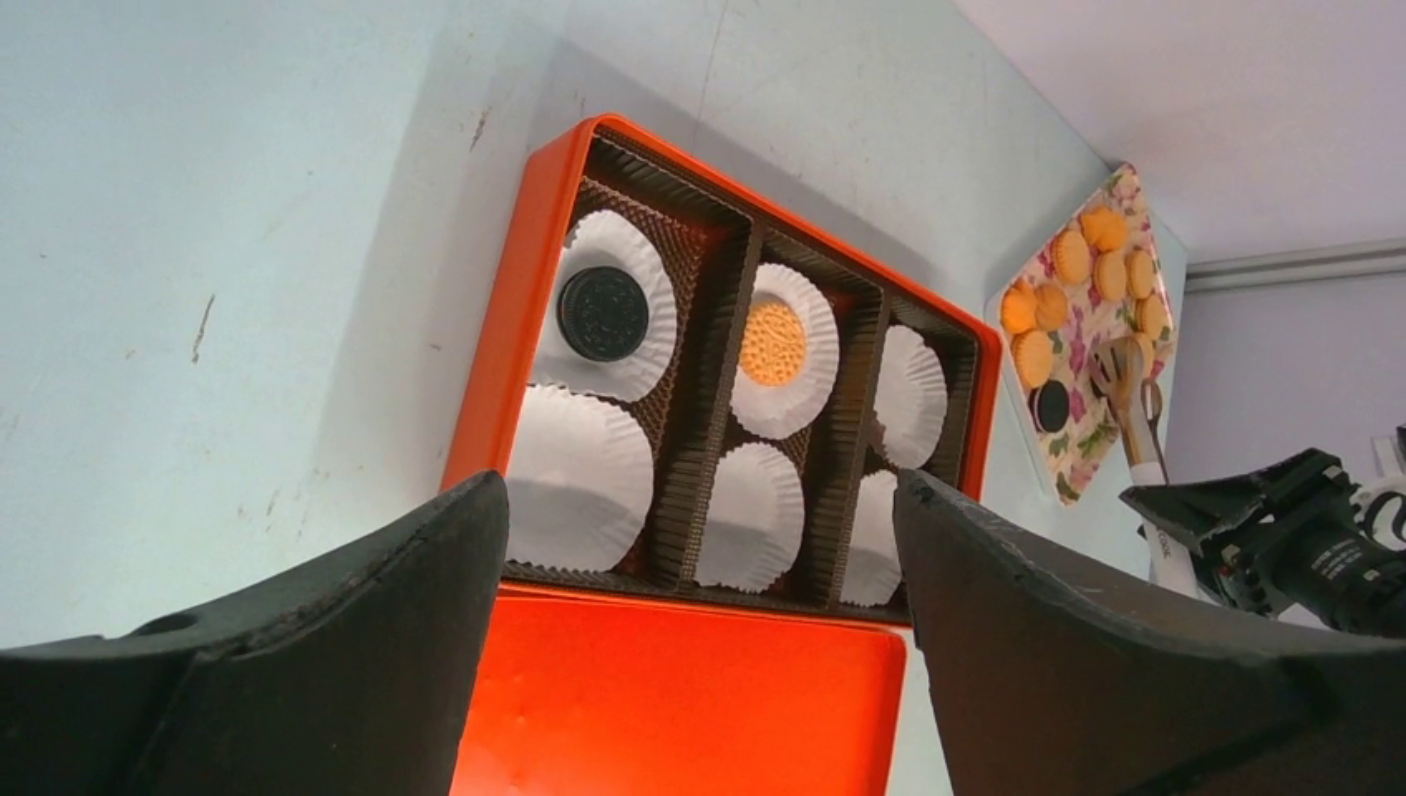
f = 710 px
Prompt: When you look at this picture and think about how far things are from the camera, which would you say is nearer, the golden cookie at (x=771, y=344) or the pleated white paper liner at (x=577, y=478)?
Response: The pleated white paper liner.

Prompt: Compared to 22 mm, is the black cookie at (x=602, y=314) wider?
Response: Yes.

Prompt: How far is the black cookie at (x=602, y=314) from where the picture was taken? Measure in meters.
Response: 0.344 m.

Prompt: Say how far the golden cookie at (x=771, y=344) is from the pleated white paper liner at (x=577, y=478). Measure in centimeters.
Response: 13.8 cm.

